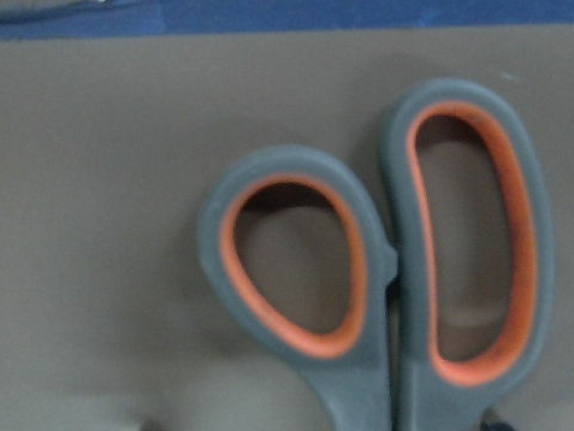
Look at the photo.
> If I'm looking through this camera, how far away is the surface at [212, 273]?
13 cm
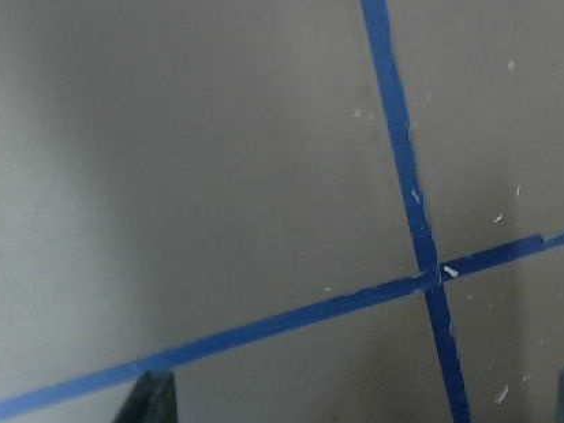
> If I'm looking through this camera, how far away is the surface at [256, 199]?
27 cm
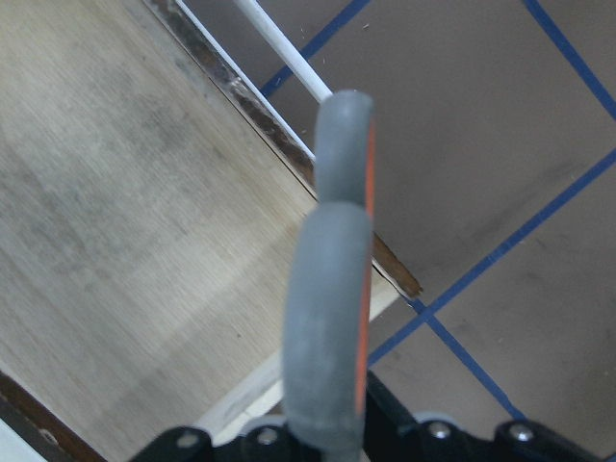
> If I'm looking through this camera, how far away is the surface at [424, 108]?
38 cm
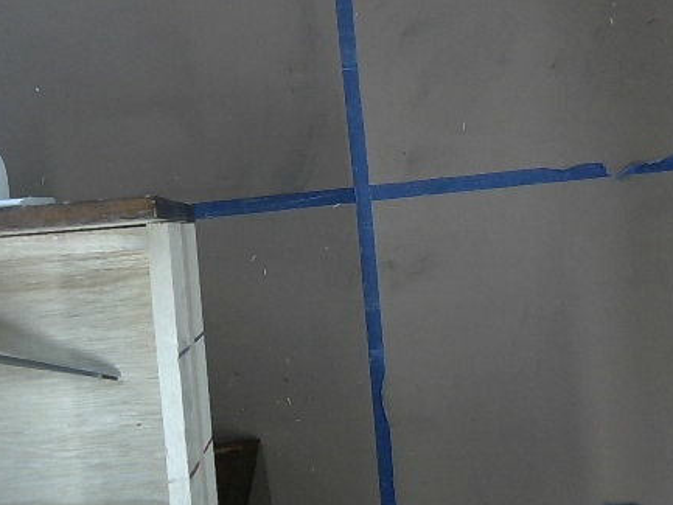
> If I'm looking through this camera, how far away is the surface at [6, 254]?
31 cm
